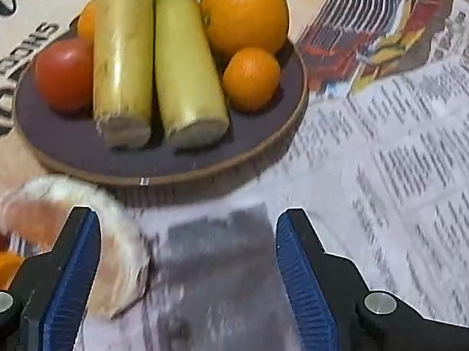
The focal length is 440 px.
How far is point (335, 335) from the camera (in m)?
0.068
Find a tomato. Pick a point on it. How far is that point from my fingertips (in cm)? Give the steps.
Where the fingertips would meet: pixel (188, 234), depth ~ 12.9 cm
Tomato: pixel (62, 66), depth ~ 26.2 cm
Forward = object depth - fingertip depth = 26.2 - 12.9 = 13.3 cm
Right of the fingertips ~ -7.7 cm
Down from the fingertips ~ -6.7 cm
Straight-line distance = sqrt(forward**2 + right**2 + down**2) = sqrt(13.3**2 + (-7.7)**2 + (-6.7)**2) = 16.8 cm
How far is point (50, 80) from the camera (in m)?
0.264
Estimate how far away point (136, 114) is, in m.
0.233
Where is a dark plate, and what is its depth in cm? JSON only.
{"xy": [66, 145], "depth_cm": 25.4}
